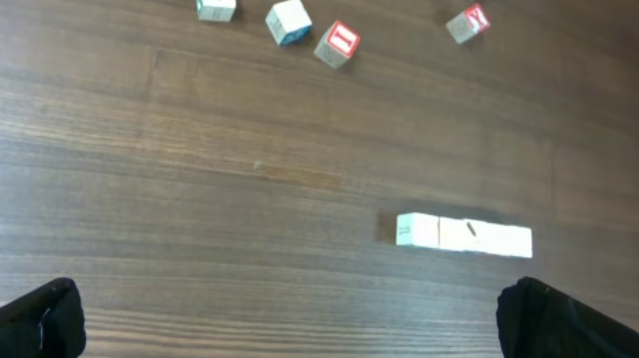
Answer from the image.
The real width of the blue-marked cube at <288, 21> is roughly 4 cm.
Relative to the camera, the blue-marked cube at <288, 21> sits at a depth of 42 cm.
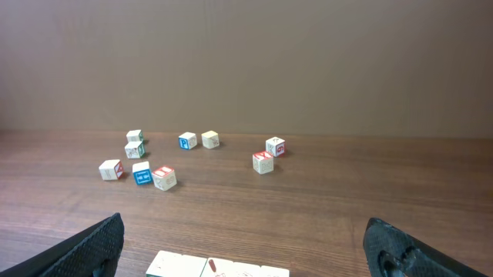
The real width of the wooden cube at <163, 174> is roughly 4 cm.
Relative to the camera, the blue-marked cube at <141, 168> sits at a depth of 46 cm.
